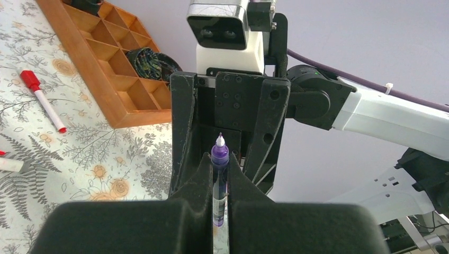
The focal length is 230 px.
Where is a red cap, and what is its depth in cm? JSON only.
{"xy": [30, 79], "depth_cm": 32.2}
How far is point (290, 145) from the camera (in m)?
0.704
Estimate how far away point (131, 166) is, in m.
0.389
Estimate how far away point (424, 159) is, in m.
0.333
